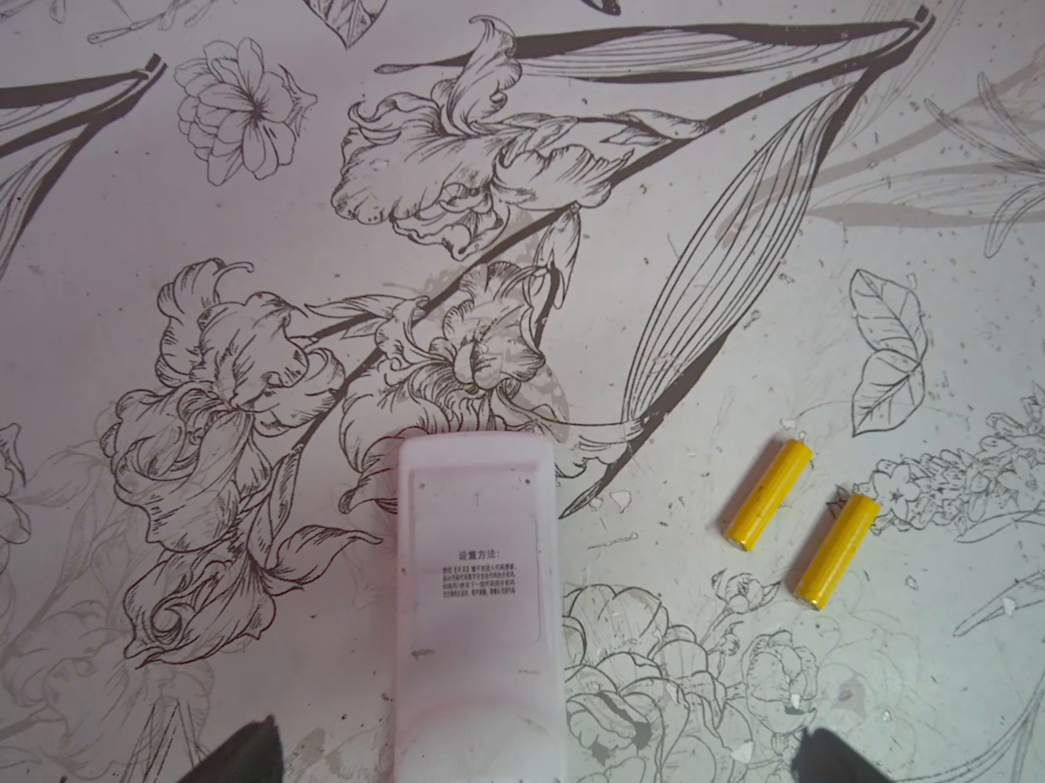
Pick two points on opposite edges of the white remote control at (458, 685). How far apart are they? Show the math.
True span ≈ 5.5 cm
Edges: (393, 687), (563, 684)
Span in pixels = √((563 − 393)² + (687 − 684)²) = 170 px
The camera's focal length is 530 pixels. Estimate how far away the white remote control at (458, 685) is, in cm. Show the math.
Depth = focal length × true span ÷ span in pixels = 530 × 5.5 ÷ 170 = 17.1 cm
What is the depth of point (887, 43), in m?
0.24
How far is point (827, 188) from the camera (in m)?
0.22
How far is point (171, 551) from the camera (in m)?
0.19
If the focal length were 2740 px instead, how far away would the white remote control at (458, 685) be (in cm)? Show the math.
Depth = focal length × true span ÷ span in pixels = 2740 × 5.5 ÷ 170 = 88.6 cm
